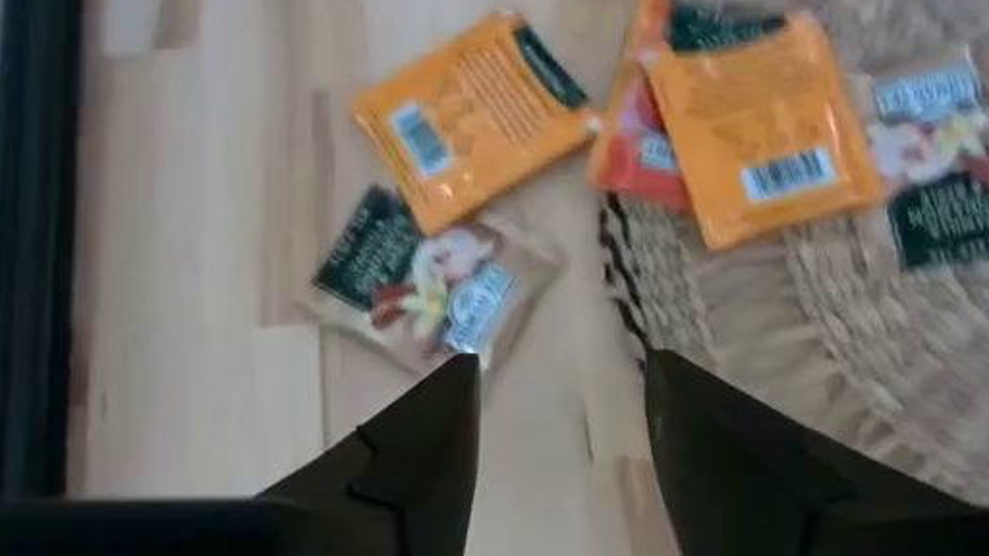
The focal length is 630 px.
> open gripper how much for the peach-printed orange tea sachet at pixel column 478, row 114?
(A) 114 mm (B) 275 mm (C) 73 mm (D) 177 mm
C
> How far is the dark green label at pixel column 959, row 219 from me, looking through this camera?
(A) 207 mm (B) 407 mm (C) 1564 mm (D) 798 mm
A
